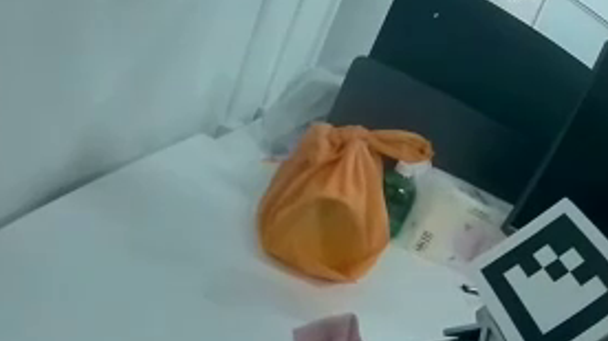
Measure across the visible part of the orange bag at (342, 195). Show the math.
Physical size ≈ 14.3 cm
Endpoints: (281, 165), (385, 217)
Size in pixels = √((385 − 281)² + (217 − 165)²) = 116 px
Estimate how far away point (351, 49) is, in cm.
258.6
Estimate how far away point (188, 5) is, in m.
0.437
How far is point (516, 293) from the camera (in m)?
0.138
